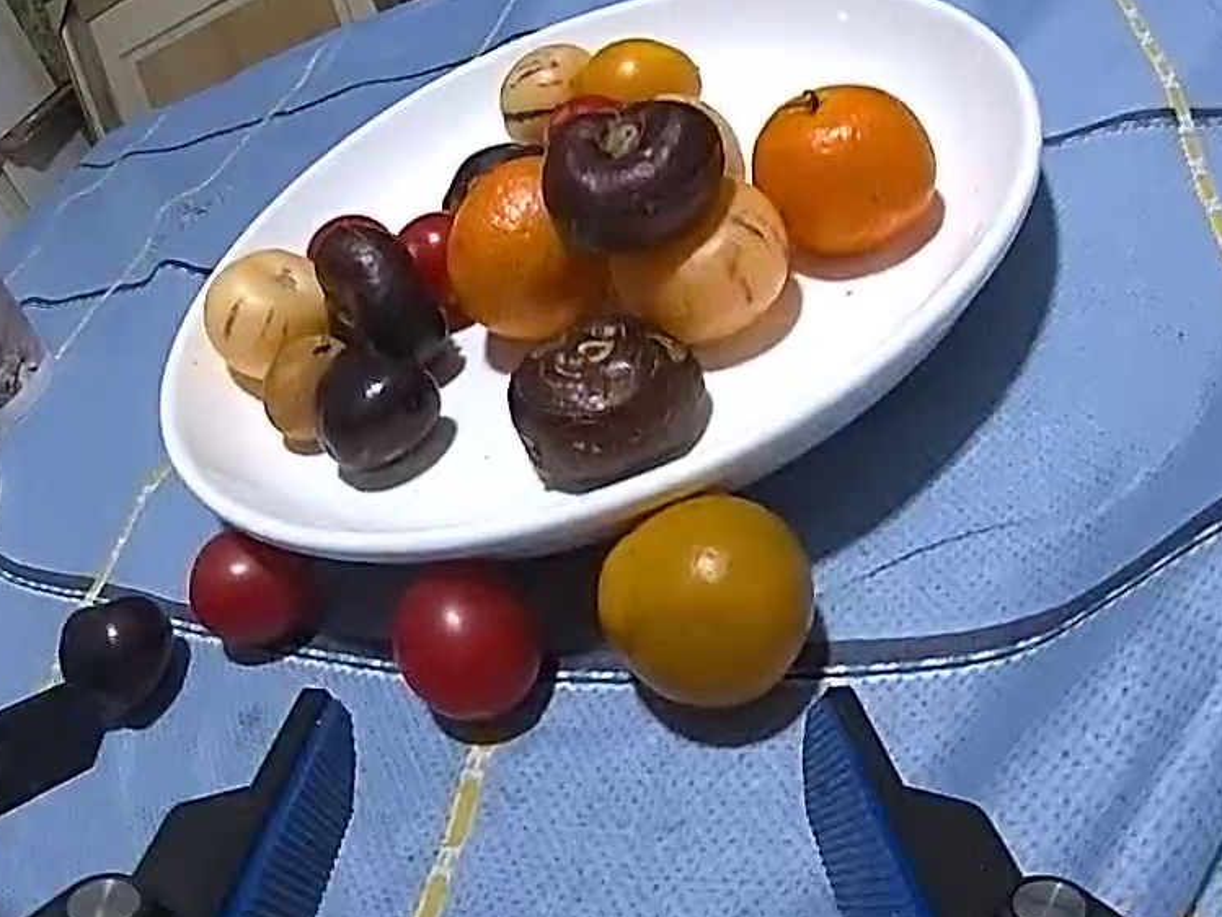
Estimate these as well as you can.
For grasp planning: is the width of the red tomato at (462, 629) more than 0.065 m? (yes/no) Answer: no
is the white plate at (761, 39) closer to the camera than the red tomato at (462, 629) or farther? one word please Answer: farther
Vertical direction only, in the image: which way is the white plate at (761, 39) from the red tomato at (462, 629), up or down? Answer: up
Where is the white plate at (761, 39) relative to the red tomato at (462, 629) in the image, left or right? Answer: right
